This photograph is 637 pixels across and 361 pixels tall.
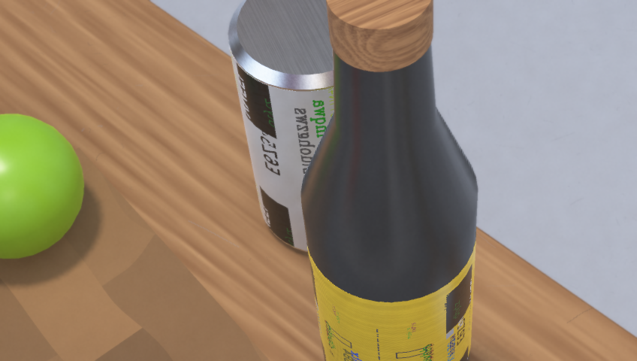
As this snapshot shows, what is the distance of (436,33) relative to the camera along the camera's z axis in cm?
161.9

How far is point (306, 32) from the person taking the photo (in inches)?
18.91

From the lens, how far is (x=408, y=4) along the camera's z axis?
13.08 inches

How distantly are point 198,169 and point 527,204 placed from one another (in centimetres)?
89.5

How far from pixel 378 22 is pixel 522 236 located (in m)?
1.111

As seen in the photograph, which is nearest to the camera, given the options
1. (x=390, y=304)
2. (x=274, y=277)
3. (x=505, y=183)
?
(x=390, y=304)

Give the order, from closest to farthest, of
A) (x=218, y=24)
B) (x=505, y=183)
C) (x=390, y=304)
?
1. (x=390, y=304)
2. (x=505, y=183)
3. (x=218, y=24)

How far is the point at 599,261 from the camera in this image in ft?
4.540

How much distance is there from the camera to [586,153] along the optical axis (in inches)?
58.23

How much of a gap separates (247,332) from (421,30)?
0.789 feet

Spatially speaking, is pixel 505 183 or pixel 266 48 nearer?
pixel 266 48

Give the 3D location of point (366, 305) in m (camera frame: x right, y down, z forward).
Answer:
(0.016, 0.043, 0.415)

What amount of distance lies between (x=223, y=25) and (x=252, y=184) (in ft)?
3.586

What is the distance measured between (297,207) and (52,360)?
128 millimetres

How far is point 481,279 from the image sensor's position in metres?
0.548

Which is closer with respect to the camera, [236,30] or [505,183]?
[236,30]

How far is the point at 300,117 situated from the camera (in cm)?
48.1

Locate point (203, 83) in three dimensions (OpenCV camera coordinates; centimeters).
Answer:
(-6.0, -5.0, 63.3)

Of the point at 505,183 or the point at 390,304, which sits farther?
the point at 505,183

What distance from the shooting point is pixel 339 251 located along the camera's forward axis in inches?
15.59

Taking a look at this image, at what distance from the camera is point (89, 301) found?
555mm

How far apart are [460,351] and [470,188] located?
8.9 cm

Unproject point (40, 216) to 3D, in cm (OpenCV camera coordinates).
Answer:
(-12.3, 1.6, 53.6)
